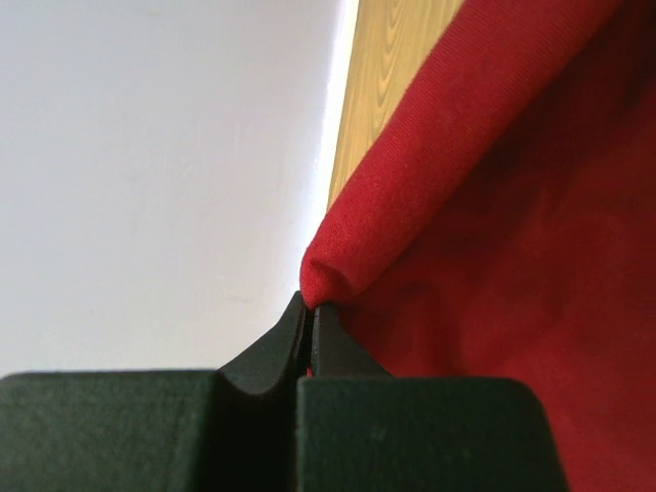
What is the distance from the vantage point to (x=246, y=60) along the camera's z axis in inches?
14.00

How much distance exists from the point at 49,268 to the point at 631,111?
385 millimetres

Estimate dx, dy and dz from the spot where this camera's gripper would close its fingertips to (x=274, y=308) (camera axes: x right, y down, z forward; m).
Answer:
(-0.054, 0.042, 0.279)

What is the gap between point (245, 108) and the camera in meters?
0.365

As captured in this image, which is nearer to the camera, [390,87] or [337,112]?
[390,87]

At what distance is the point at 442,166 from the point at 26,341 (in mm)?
365

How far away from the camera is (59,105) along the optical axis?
0.297 meters

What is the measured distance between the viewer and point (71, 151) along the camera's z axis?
308 millimetres

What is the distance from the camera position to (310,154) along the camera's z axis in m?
0.405

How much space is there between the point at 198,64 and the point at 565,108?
0.956 feet

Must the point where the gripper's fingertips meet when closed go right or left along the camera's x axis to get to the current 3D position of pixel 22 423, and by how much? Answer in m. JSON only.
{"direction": "left", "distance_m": 0.018}

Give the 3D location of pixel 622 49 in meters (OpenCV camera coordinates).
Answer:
(0.106, -0.073, 0.145)

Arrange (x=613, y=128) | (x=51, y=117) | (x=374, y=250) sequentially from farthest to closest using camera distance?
(x=51, y=117) → (x=613, y=128) → (x=374, y=250)

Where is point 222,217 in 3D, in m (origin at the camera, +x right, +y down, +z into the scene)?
(-0.102, -0.031, 0.379)

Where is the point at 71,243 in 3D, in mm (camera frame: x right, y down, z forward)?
(-210, -6, 322)

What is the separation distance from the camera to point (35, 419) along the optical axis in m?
0.031

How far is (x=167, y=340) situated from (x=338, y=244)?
318 mm

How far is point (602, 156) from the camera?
0.157m

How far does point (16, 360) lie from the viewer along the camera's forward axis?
323mm

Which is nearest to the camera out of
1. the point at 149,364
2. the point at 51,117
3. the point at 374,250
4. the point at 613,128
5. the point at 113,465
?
the point at 113,465

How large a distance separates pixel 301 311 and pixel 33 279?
29.8cm

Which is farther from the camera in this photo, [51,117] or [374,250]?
[51,117]

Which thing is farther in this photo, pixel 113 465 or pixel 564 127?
pixel 564 127

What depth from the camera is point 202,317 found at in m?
0.392

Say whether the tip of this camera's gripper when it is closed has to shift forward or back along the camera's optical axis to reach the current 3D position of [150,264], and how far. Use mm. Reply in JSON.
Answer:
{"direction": "forward", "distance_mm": 208}

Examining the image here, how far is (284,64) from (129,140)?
0.508 feet

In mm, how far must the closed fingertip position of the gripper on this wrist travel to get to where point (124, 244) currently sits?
259
